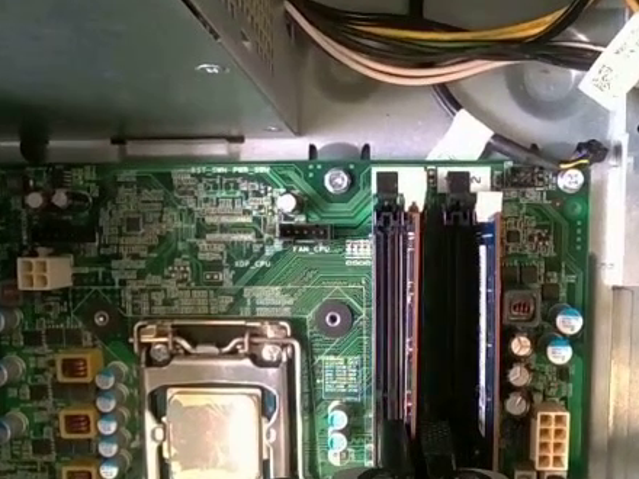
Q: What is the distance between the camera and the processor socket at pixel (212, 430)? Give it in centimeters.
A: 18.1
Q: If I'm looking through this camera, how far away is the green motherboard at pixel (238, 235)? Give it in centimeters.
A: 18.5
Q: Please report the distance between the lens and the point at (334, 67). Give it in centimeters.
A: 19.1
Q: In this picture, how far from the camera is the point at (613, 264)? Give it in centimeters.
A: 17.9
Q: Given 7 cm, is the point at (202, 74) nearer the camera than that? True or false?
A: False
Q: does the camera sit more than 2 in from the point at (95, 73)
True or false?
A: True
